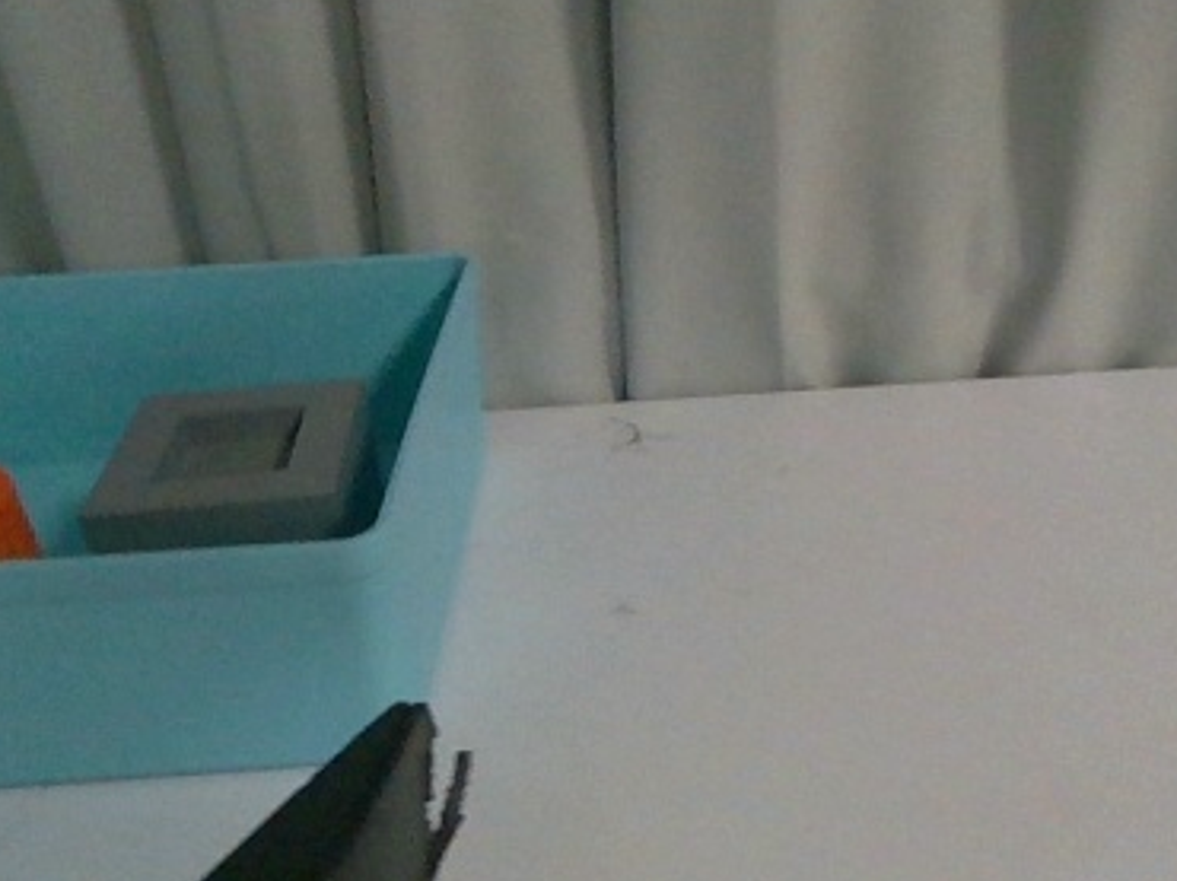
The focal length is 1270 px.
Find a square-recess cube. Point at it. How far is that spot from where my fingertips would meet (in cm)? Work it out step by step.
Where the fingertips would meet: pixel (849, 717), depth: about 10.0 cm
Square-recess cube: pixel (221, 465), depth: about 47.9 cm
Forward = object depth - fingertip depth = 47.9 - 10.0 = 37.9 cm
Right of the fingertips: about -20.8 cm
Down from the fingertips: about -1.0 cm
Distance = sqrt(forward^2 + right^2 + down^2) = sqrt(37.9^2 + (-20.8)^2 + (-1.0)^2) = 43.2 cm
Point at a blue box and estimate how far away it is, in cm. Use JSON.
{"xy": [65, 669], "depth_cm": 41.4}
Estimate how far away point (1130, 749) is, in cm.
45.7
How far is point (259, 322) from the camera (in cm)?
60.4
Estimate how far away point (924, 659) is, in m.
0.501
